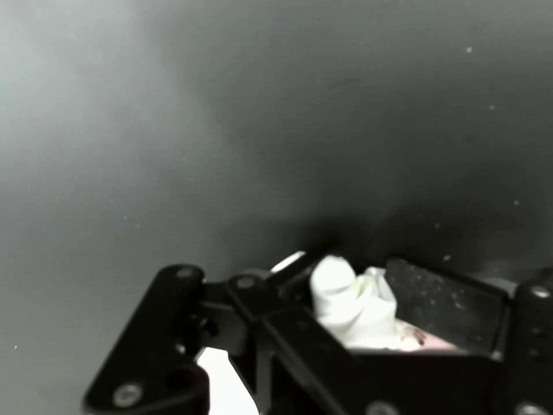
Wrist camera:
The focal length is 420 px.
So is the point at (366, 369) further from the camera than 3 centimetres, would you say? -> Yes.
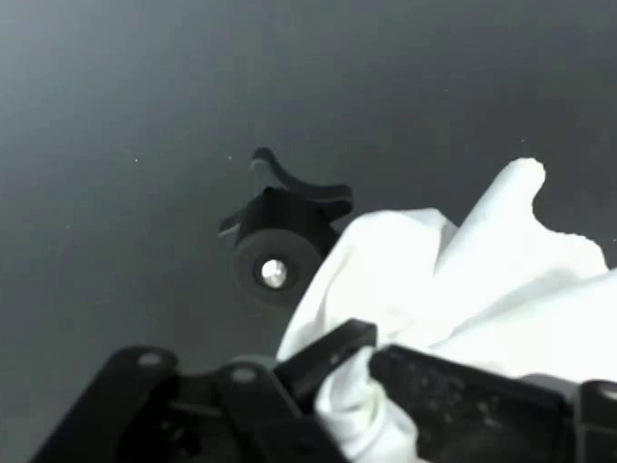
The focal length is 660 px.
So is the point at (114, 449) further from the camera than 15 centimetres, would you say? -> No.
